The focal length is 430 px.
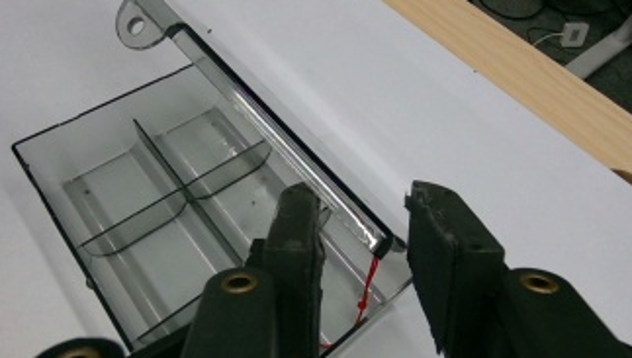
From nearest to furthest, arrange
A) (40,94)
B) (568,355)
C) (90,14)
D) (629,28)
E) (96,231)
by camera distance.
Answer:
(568,355) → (96,231) → (40,94) → (90,14) → (629,28)

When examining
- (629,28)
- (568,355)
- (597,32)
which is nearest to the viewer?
(568,355)

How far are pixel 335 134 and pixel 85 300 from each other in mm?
183

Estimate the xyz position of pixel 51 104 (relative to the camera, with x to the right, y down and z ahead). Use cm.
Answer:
(-18.0, -5.1, 29.5)

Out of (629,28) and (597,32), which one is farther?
(597,32)

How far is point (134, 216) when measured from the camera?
228 millimetres

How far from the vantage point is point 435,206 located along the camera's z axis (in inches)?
3.51

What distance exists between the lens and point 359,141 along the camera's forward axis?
0.977ft

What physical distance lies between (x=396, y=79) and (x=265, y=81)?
10.1cm

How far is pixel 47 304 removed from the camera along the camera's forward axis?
0.225 metres

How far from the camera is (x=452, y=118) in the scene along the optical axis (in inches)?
12.43

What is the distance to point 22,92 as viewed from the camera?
0.978 feet

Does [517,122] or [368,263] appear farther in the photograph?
[517,122]

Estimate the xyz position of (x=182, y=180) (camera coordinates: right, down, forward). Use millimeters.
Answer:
(-83, 1, 269)

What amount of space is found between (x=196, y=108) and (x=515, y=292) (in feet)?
0.877

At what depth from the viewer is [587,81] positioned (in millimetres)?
1314

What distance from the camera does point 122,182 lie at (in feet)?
0.872

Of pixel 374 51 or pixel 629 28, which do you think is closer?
pixel 374 51

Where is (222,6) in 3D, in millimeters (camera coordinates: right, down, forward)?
(-78, -144, 362)

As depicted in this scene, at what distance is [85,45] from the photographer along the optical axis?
0.326 metres

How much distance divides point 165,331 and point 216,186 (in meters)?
0.089

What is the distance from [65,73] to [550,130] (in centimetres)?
35.9

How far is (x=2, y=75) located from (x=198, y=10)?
5.87 inches
